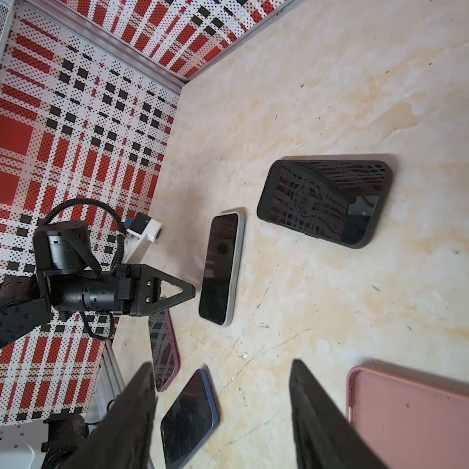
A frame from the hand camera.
Projected onto the approach axis, the distance from the fingertips to the pink case at x=468, y=419 comes to 3 cm.
In the pointing direction, the distance still to close between the jaws and the black case at x=325, y=204 is 18 cm.
To face the pink case at x=468, y=419 head-on, the hand should translate 15 cm right and 8 cm down.
The arm's lateral step to align the jaws with the black case at x=325, y=204 is 11 cm right.
